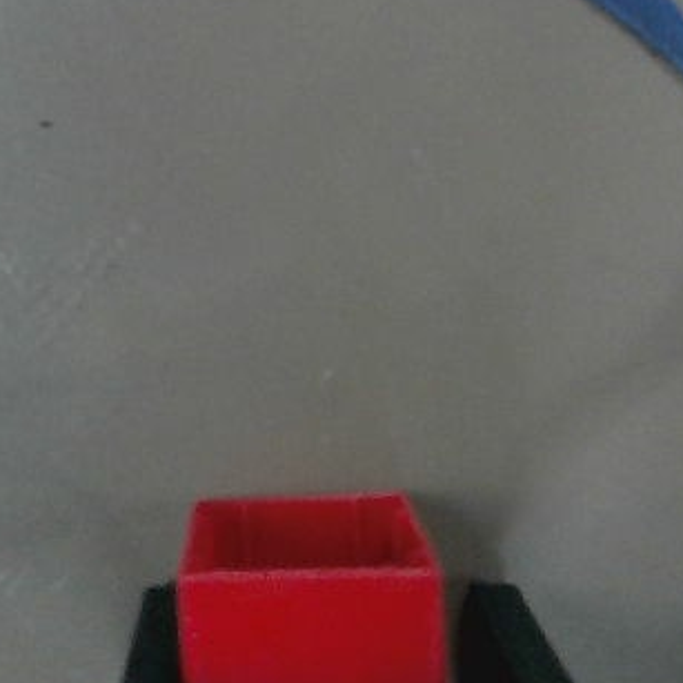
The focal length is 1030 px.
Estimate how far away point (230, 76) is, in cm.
14.7
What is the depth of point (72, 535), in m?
0.15
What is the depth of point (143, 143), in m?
0.15
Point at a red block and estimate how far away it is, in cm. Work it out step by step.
Pixel: (310, 597)
Edge pixels: (180, 656), (443, 649)
Size in pixels = sqrt((443 - 180)^2 + (656 - 649)^2) = 263 px
Real size: about 3.1 cm
Distance from the camera = focal length * real size / size in pixels = 1030 * 3.1 / 263 = 12.1 cm
